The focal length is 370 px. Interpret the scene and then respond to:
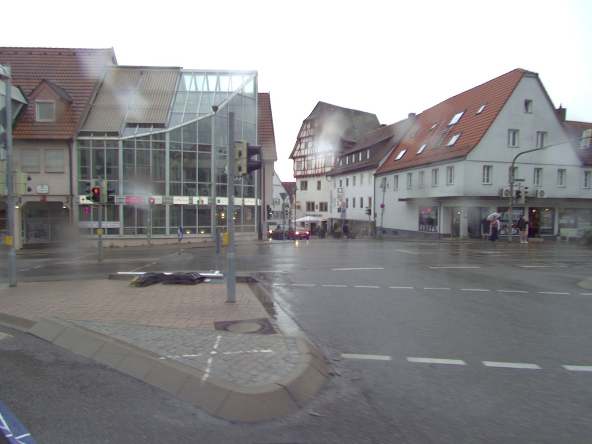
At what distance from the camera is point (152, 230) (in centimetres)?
2186

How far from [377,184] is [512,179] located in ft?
42.2

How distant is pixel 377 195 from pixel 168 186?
73.4 ft

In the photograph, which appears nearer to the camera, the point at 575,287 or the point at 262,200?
the point at 575,287

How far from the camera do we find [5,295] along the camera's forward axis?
26.7ft

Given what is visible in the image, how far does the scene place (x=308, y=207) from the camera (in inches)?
2527

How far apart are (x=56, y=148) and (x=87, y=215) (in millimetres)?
4113

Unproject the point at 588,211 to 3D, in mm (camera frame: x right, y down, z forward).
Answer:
(22767, -828, 29391)

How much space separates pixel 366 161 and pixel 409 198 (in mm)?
10582

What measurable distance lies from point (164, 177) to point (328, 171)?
39631mm

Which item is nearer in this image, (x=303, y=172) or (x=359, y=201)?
(x=359, y=201)

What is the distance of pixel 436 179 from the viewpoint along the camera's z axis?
29058 mm

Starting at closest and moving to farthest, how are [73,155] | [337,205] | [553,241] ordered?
[73,155] < [553,241] < [337,205]

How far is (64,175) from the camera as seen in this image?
20.9 metres

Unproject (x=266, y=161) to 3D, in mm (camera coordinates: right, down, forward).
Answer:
(-2365, -4613, 29106)

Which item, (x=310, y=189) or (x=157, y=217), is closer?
(x=157, y=217)

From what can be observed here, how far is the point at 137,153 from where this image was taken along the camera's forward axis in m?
21.5

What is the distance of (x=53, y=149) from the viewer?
2083cm

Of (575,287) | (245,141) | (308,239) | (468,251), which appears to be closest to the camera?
(245,141)

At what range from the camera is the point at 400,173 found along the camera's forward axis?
33631 mm

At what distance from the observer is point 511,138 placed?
89.0 feet

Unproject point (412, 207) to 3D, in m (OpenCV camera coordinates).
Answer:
(9.93, -1.23, 31.85)

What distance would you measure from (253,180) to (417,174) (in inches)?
561
